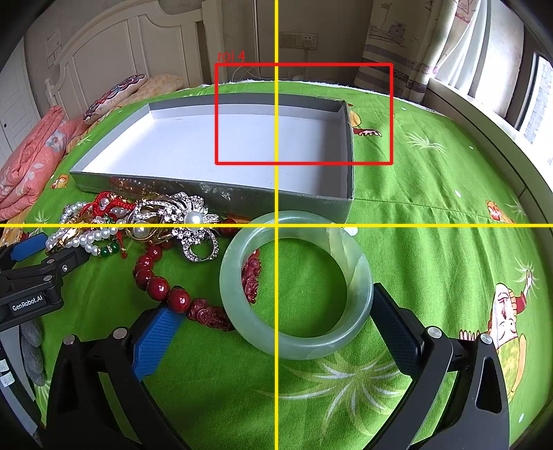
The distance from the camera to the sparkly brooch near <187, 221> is 0.11m.
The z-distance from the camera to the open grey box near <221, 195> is 0.13m.
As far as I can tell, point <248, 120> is 0.23m from the camera.
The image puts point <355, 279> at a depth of 0.10m.
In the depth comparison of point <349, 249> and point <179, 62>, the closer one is point <349, 249>.
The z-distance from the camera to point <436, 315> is 0.10m.
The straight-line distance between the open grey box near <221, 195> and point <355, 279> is 0.09m.
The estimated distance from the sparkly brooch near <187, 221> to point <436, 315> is 0.16m.
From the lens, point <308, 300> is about 0.11m away.
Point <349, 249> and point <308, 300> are 0.04m apart.
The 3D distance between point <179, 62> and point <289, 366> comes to 1.21m.
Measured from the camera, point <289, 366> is 0.09m away.
